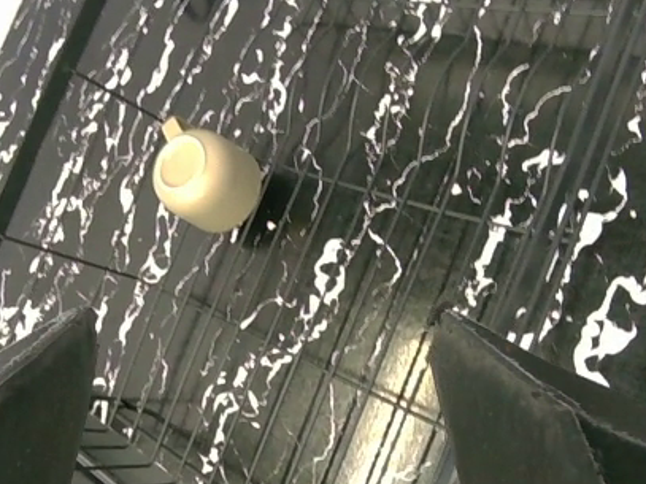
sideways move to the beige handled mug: left 3.7 cm
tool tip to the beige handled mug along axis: 21.1 cm
